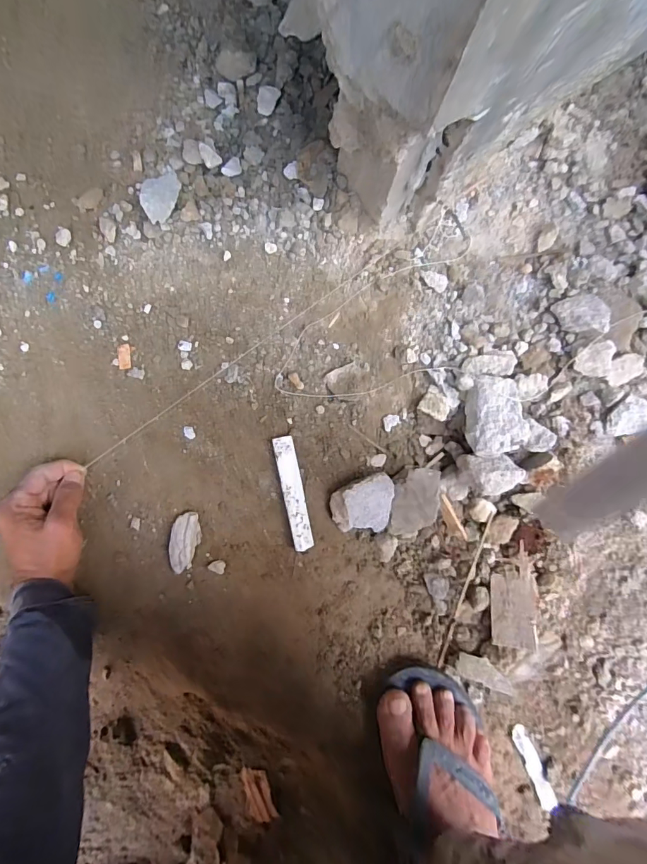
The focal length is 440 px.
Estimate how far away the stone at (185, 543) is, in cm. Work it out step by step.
Edge pixels: (189, 511), (179, 575)
True span ≈ 6.5 cm
Apparent span = √((189 − 179)² + (575 − 511)²) = 65 px
Distance from the camera = focal length × true span ÷ apparent span = 440 × 6.5 ÷ 65 = 44.0 cm
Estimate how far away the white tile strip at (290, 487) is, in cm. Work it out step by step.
Edge pixels: (282, 436), (305, 552)
True span ≈ 11.8 cm
Apparent span = √((305 − 282)² + (552 − 436)²) = 118 px
Distance from the camera = focal length × true span ÷ apparent span = 440 × 11.8 ÷ 118 = 44.0 cm
